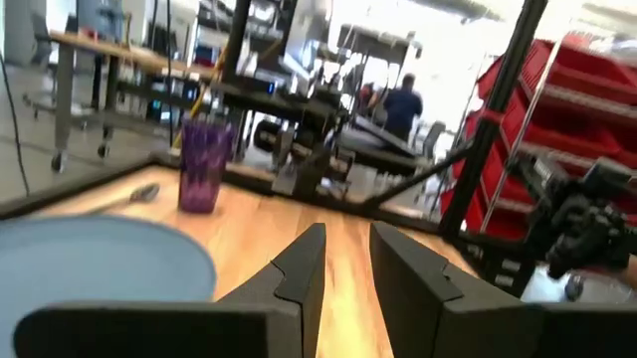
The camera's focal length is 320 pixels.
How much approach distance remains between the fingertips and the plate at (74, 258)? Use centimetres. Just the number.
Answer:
21.4
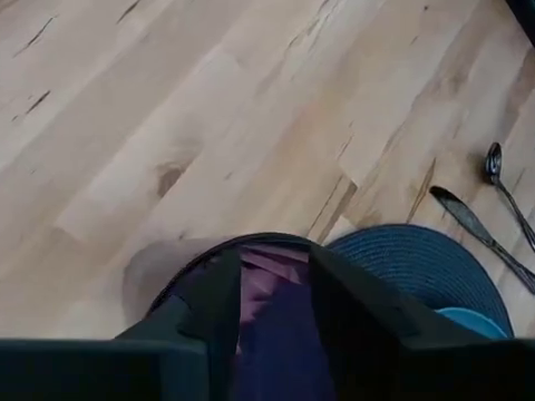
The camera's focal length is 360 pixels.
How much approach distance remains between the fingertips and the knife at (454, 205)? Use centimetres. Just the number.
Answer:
26.6
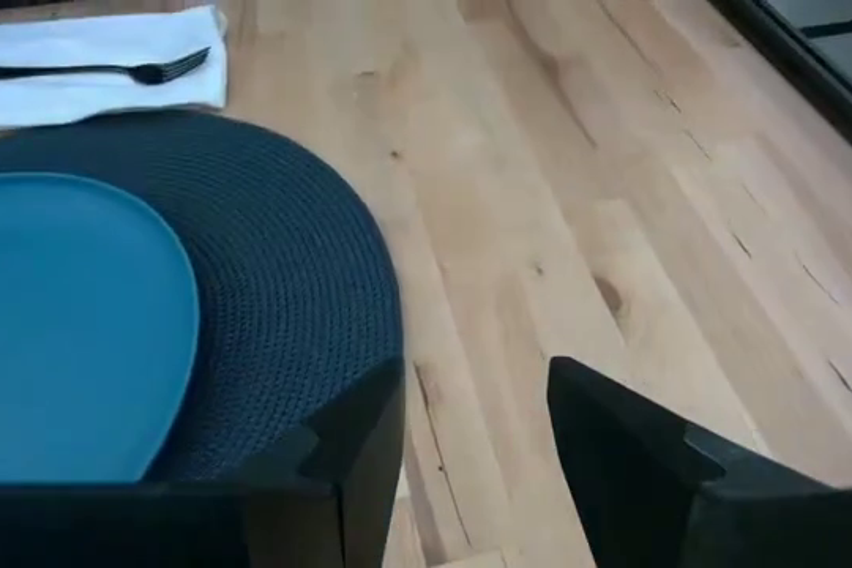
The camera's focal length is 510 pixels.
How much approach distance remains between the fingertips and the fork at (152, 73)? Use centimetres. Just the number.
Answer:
33.8
